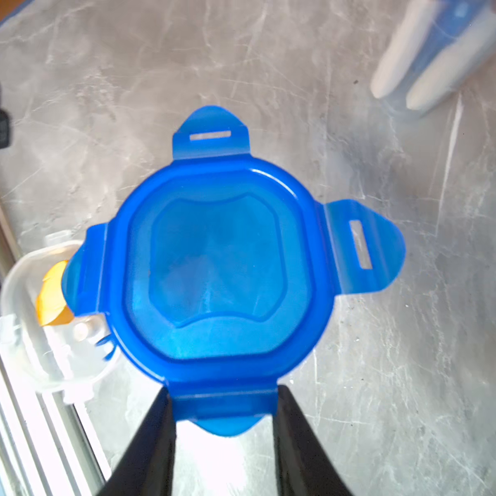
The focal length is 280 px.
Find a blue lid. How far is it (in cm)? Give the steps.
Location: (218, 265)
Endpoints: (139, 367), (302, 186)
Size in the image = √((302 − 139)² + (367 − 186)²) = 244 px
True size ≈ 8.0 cm
Distance from the camera = focal length × true size ÷ size in the image = 280 × 8.0 ÷ 244 = 9.2 cm
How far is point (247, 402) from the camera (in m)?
0.09
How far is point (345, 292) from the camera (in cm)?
9.2
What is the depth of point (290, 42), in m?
0.30
